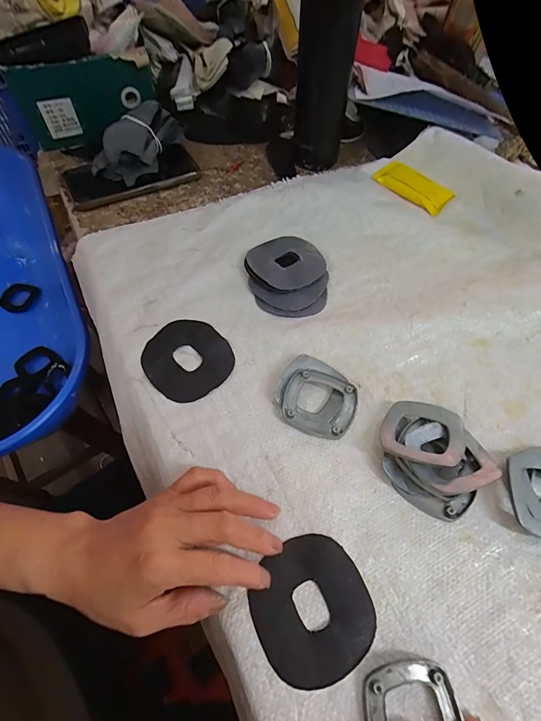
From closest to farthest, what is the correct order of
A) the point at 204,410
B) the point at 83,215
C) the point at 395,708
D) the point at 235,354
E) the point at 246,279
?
the point at 395,708, the point at 204,410, the point at 235,354, the point at 246,279, the point at 83,215

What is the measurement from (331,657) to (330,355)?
229mm

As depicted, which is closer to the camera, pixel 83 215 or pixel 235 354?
pixel 235 354

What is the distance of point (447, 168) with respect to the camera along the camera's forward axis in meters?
0.50

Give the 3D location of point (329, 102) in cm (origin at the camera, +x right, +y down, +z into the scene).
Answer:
(7.4, -32.3, 45.0)

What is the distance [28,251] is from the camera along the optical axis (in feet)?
2.35

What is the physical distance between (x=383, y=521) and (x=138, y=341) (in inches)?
10.41

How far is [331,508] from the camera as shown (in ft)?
0.91

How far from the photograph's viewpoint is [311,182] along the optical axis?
474 mm

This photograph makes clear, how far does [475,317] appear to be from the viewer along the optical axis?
1.196 feet

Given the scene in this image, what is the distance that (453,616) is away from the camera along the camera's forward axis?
245 mm

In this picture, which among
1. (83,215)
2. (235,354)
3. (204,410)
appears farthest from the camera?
(83,215)

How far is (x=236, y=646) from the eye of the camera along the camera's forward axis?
23.5cm

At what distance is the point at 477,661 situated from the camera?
0.23 metres

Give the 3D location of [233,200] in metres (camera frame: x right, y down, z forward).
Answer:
(-0.047, -0.206, 0.462)

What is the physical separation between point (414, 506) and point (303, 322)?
0.19 meters

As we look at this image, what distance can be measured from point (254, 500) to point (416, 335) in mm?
223

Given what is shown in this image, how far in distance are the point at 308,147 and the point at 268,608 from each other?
0.51m

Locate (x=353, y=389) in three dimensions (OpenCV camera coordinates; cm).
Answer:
(7.3, 2.6, 31.6)

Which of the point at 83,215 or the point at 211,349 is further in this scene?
the point at 83,215

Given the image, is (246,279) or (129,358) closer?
(129,358)

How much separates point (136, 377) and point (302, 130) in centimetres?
40.2

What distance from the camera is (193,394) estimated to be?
0.32m
